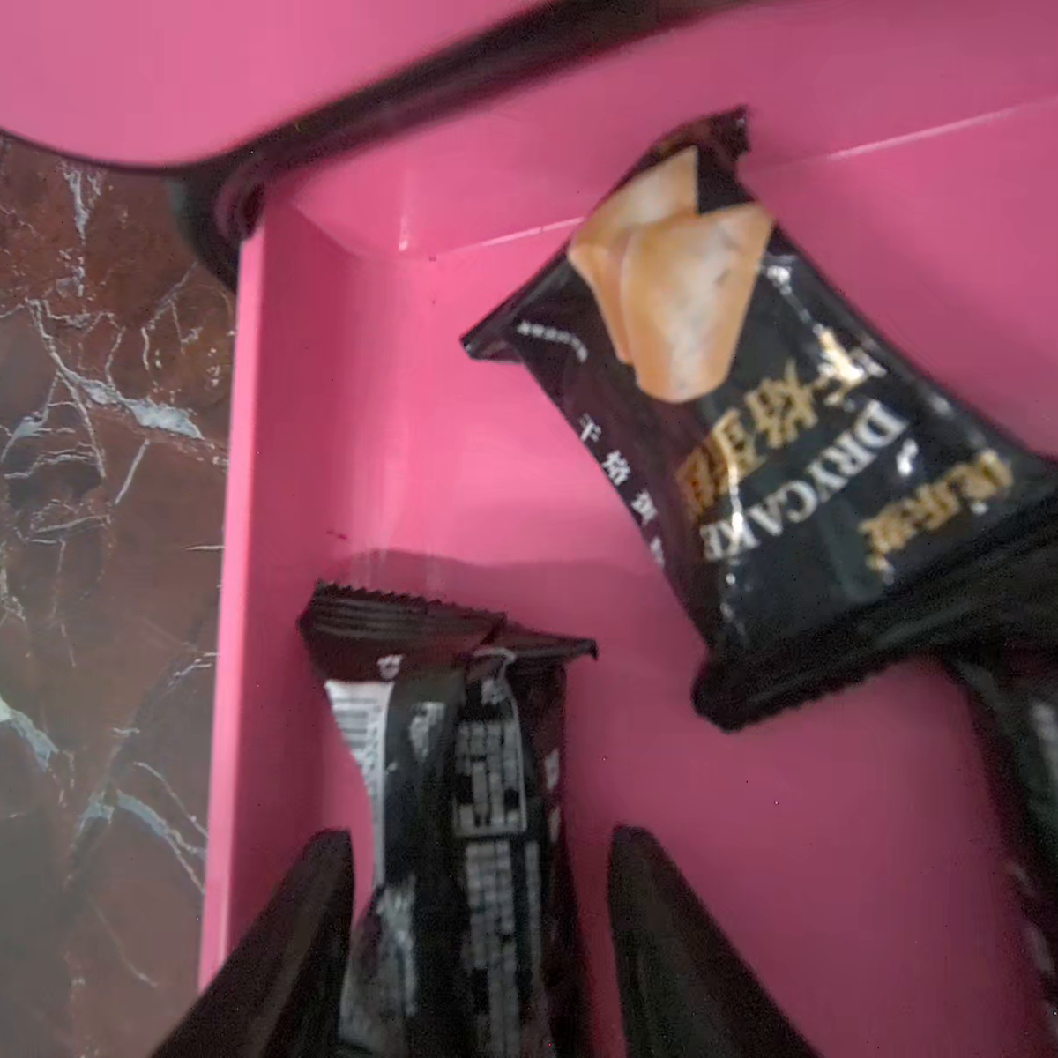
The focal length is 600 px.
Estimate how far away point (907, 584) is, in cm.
7.0
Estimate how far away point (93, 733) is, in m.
0.176
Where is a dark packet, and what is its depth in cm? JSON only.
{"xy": [847, 519], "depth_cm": 7.1}
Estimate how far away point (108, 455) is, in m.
0.192
